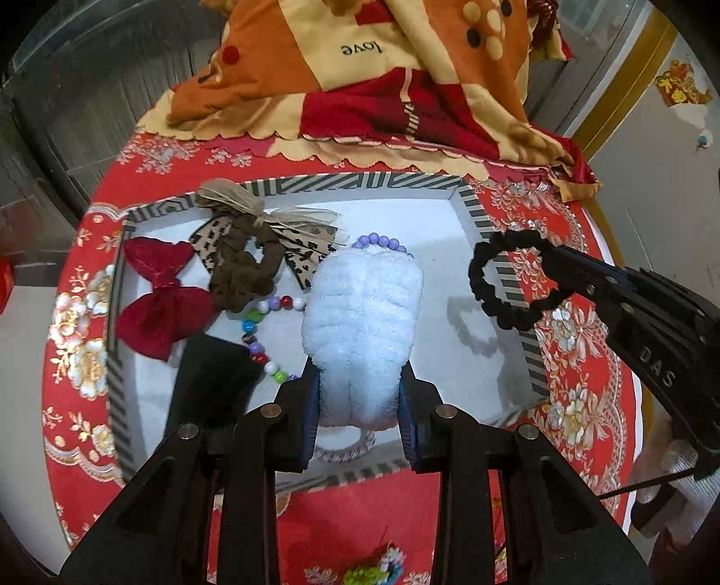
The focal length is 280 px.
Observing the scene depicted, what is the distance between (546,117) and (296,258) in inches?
29.61

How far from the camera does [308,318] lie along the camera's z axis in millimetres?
111

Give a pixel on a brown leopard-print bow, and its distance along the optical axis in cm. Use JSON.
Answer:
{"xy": [306, 245], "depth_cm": 20.9}

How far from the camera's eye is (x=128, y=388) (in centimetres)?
15.1

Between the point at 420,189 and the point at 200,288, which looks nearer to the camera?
the point at 200,288

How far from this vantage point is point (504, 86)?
0.301 m

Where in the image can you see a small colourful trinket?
[374,568]

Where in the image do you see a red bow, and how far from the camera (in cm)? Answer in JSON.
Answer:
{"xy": [157, 297], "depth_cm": 16.6}

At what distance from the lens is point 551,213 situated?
0.322 m

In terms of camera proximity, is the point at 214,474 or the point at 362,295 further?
the point at 362,295

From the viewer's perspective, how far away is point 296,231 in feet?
0.673

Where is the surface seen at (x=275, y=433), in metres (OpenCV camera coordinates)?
(-0.023, 0.039, 0.069)

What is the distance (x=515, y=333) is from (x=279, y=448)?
8.65 inches

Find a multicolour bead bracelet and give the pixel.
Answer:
(261, 327)

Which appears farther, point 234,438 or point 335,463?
point 335,463

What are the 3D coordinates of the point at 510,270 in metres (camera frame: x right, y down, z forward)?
(0.136, -0.021, 0.217)

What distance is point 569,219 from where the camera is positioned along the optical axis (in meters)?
0.329

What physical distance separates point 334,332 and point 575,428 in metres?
0.298

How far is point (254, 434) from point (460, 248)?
0.808 ft

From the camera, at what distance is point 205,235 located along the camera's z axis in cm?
20.3

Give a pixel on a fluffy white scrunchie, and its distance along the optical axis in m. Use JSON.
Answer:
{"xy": [363, 315], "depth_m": 0.105}

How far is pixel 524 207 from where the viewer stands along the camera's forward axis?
312mm
